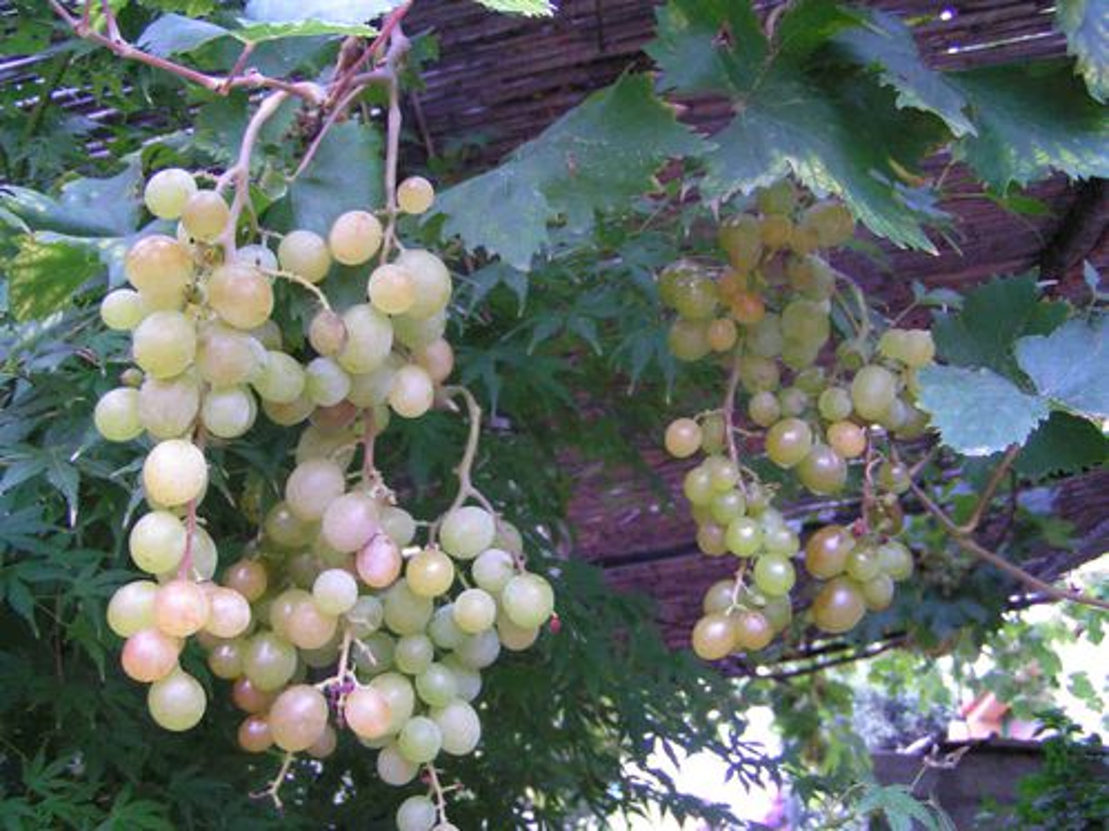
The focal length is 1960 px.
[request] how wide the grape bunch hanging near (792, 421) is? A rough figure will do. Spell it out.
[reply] Four inches.
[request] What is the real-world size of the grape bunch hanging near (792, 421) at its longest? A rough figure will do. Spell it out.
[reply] Seven inches.
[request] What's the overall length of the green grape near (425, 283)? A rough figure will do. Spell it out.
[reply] One inch.
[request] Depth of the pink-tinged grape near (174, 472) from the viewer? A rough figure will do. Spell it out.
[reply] Twenty-three inches.
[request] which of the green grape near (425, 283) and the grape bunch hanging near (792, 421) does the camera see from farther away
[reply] The grape bunch hanging.
